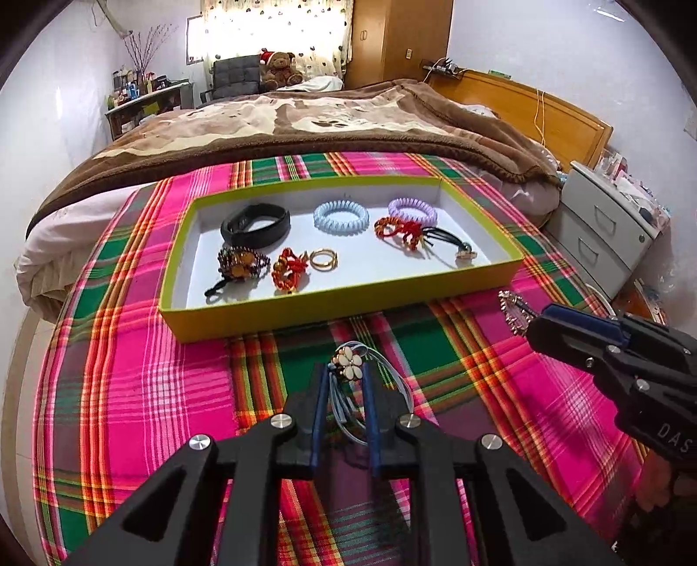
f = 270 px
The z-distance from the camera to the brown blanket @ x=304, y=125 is 0.784 m.
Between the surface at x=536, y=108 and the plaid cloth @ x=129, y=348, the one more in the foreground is the plaid cloth @ x=129, y=348.
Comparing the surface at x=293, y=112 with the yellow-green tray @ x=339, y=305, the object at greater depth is the surface at x=293, y=112.
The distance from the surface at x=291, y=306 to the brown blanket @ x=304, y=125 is 0.841 m.
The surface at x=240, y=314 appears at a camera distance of 0.146 m.
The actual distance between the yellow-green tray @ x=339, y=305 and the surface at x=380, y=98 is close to 1.649 m.
